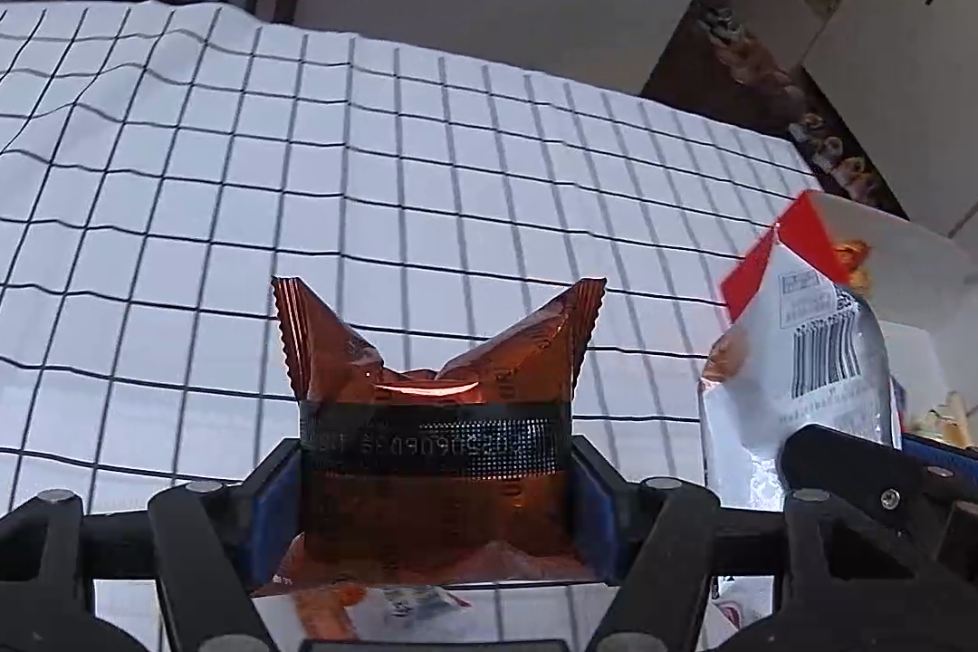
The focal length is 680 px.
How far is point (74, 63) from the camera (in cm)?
39.1
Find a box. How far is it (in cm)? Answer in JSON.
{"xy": [956, 330], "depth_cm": 44.7}
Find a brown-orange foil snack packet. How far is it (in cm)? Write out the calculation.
Position in the image: (423, 465)
Endpoints: (300, 422), (569, 423)
Size in pixels = √((569 - 300)² + (423 - 422)²) = 269 px
Actual size ≈ 5.0 cm
Distance from the camera = focal length × actual size / size in pixels = 680 × 5.0 / 269 = 12.6 cm
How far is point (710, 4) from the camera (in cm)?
245.3
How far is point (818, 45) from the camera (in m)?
2.03
